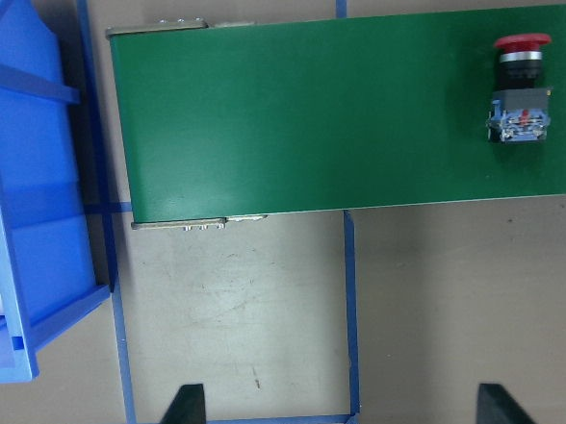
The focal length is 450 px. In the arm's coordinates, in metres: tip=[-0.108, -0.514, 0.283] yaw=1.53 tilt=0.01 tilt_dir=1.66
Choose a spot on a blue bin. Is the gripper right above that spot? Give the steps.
Blue bin: at (50, 290)
Going straight down, the gripper lands at: (323, 257)
Offset right in the image ≈ -0.229 m
Offset up in the image ≈ -0.009 m
Image right, in the arm's axes = (cos(yaw), sin(yaw)) = (cos(1.53), sin(1.53)) = (0.041, 0.999)
Image up, in the arm's axes = (-sin(yaw), cos(yaw)) = (-0.999, 0.041)
Move = offset right × image right + offset up × image up = -0.229 × (0.041, 0.999) + (-0.009) × (-0.999, 0.041) = (0.000, -0.229) m
New position = tip + move = (-0.108, -0.514) + (0.000, -0.229) = (-0.108, -0.743) m
Length of the move = √(0.000² + (-0.229)²) = 0.229 m
Lined up (within 0.02 m)? 0.229 ≥ 0.02, so no
